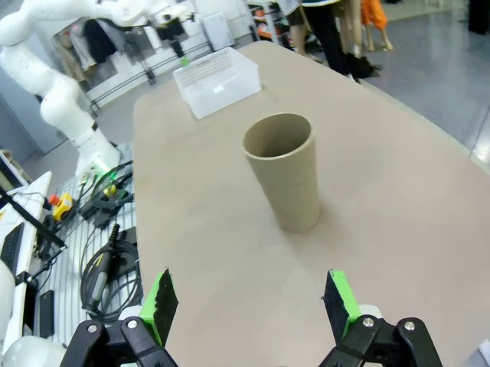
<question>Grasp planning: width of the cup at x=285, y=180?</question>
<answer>70 millimetres</answer>
